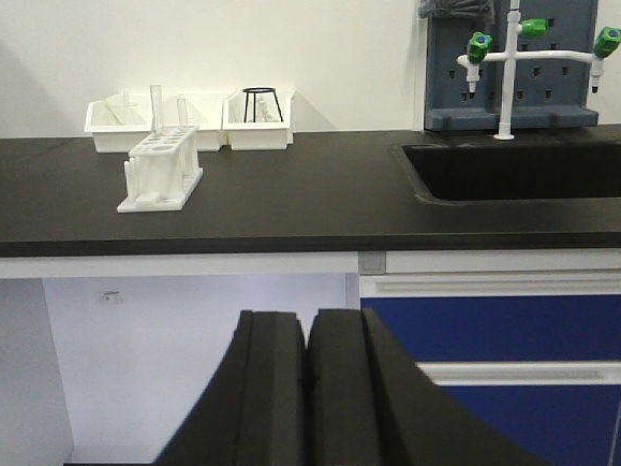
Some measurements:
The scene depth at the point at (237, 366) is 97mm.
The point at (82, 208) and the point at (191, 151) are 224mm apart.
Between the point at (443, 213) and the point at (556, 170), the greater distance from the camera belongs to the point at (556, 170).
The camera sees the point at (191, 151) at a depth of 986mm.
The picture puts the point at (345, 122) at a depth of 1425mm.
